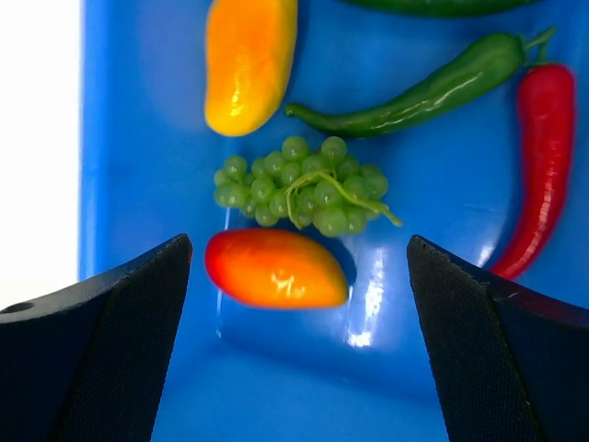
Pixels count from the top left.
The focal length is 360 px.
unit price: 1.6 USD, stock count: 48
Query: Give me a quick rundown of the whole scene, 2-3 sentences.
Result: Looking down into a blue bin holding fruit and vegetables that look like toy or fake produce: a bunch of green grapes, two mango-like pieces, and red and green chili peppers. Two dark gripper fingers come in from the lower left and right. The area outside the bin at upper left is bright white.
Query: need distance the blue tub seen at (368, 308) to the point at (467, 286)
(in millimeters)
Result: 194 mm
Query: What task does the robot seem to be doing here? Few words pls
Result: Picking produce from a bin
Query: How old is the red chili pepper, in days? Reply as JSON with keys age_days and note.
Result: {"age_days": null, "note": "can't tell age from a photo"}
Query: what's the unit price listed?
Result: 1.6 USD
